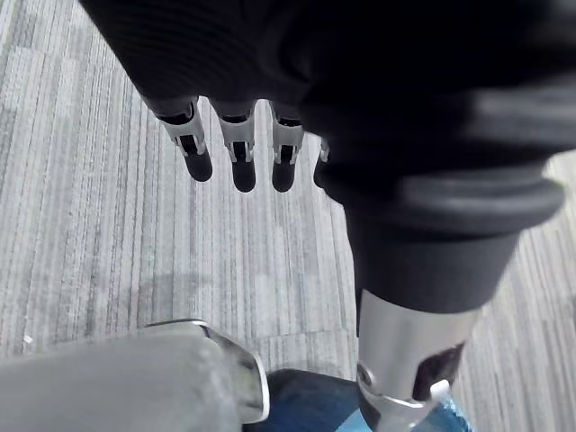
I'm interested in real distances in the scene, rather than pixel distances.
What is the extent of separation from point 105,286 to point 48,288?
6.1 cm

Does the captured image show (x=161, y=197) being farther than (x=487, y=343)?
No

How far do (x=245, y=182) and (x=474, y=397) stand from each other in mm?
795

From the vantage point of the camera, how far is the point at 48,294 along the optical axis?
0.338m

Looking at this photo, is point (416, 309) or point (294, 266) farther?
point (294, 266)

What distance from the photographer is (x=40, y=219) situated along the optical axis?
1.155 feet

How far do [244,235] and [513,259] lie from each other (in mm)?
861

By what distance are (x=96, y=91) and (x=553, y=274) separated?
4.534 feet

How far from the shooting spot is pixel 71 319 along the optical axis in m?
0.344

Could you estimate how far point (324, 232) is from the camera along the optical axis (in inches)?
21.64

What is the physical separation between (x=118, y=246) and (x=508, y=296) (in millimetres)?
988

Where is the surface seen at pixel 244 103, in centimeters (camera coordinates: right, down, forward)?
(-1.6, -3.8, 8.6)

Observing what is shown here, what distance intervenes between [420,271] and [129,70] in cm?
8.7

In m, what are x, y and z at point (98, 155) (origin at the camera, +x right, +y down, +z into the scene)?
(-0.288, -0.101, 0.399)

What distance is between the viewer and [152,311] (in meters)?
0.385

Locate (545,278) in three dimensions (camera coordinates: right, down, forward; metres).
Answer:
(0.852, 0.185, 0.925)

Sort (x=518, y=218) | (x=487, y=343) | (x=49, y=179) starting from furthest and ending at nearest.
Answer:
1. (x=487, y=343)
2. (x=49, y=179)
3. (x=518, y=218)

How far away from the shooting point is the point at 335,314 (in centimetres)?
51.9

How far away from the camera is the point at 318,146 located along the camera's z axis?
593mm

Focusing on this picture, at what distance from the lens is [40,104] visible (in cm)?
38.0

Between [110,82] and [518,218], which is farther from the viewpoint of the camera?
[110,82]

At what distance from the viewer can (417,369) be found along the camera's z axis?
8.3 centimetres

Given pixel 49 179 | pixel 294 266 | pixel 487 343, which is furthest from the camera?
pixel 487 343
